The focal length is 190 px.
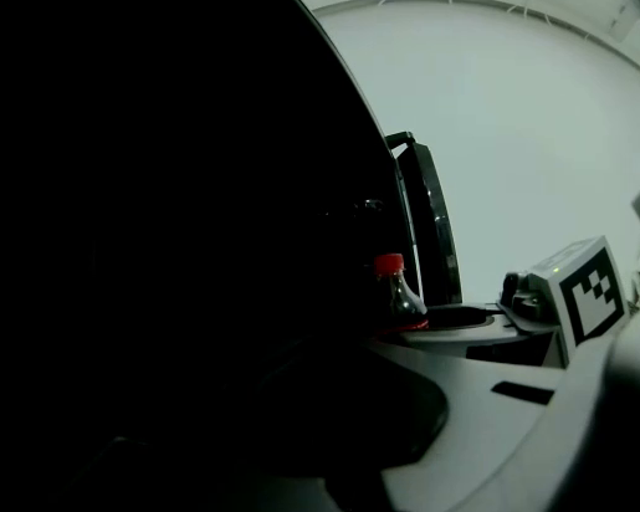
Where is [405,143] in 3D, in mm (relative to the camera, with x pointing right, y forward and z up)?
(135, 246, 173)

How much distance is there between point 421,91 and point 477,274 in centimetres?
80.6

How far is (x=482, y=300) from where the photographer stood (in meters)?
0.538

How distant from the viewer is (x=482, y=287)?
1.768 ft

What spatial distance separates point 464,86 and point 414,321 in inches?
43.14

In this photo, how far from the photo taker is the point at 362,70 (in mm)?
660

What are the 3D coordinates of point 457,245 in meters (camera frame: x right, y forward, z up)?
(0.480, 0.568, 0.027)

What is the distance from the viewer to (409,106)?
607 millimetres

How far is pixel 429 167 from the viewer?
0.242 m

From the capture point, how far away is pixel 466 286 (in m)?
0.560

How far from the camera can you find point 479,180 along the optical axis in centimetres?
54.2

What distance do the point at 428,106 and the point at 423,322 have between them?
89.5 centimetres

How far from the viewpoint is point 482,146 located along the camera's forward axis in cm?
53.0

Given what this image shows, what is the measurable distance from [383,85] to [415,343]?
101.3 centimetres

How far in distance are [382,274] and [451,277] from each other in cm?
13.6

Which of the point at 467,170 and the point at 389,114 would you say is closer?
the point at 467,170

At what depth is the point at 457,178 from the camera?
564mm

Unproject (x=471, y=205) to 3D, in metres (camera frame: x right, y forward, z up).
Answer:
(0.549, 0.553, 0.169)

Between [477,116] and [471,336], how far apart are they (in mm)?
961
